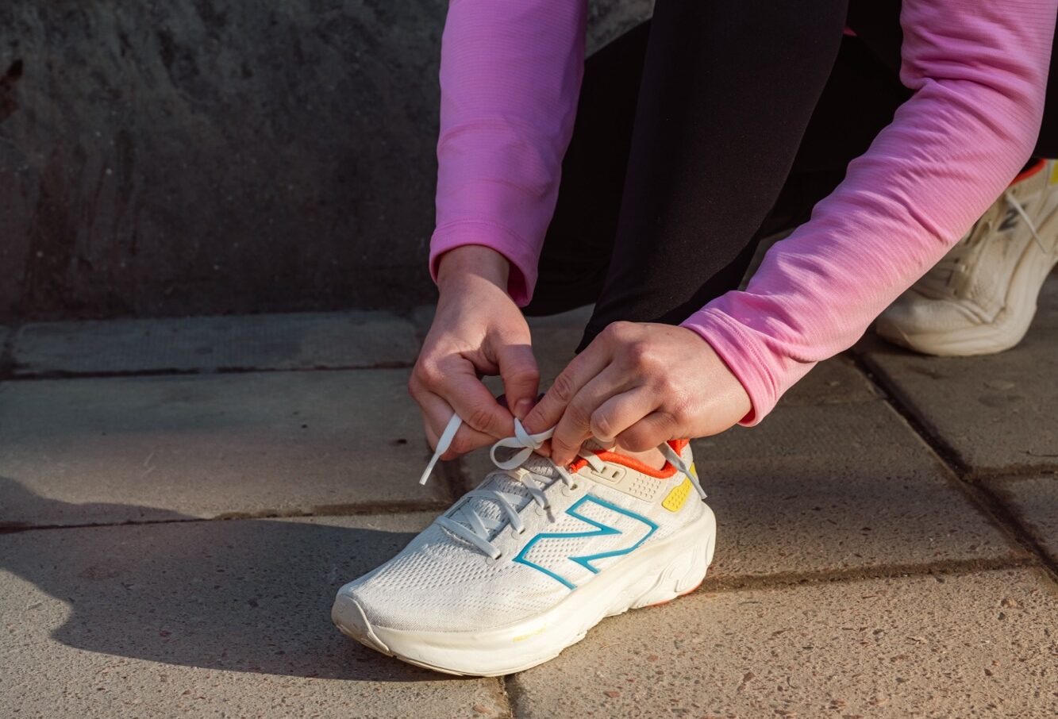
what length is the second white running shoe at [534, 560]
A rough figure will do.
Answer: That's around 10 in.
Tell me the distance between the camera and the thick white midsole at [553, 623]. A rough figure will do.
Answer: It's 46 in away.
